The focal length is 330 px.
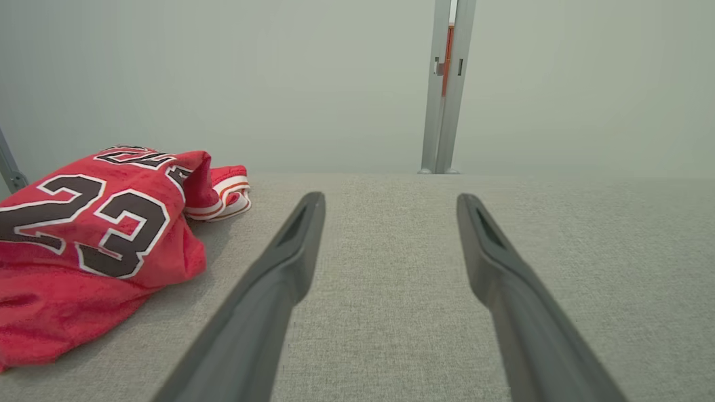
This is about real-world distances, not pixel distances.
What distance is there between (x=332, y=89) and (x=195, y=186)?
1.597 feet

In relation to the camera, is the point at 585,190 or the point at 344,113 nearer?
the point at 585,190

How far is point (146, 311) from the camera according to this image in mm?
277

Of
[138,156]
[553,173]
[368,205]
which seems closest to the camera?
[138,156]

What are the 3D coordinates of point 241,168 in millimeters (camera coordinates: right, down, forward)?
(-150, -43, 438)

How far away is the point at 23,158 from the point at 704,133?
1711 millimetres

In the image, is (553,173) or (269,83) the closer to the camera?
(269,83)

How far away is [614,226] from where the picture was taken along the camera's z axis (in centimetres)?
35.7

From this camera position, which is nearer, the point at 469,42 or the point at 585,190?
the point at 585,190

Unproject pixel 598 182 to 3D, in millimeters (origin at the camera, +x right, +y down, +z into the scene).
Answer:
(366, -28, 474)

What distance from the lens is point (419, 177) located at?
1.579ft

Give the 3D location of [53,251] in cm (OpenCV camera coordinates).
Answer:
(-21.3, 3.6, 24.0)

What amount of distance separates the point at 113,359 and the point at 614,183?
2.038ft

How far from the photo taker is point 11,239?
8.95 inches

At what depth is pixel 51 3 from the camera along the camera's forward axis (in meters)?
0.646

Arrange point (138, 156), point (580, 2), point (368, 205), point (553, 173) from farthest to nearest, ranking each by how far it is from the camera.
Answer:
point (553, 173), point (580, 2), point (368, 205), point (138, 156)

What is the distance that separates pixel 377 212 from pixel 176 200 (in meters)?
0.209

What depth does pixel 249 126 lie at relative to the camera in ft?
2.537

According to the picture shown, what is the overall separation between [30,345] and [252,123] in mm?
612

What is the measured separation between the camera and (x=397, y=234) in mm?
349

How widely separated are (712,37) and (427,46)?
663 millimetres

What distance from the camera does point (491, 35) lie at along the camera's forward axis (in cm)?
66.8

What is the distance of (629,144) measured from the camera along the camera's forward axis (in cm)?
78.3
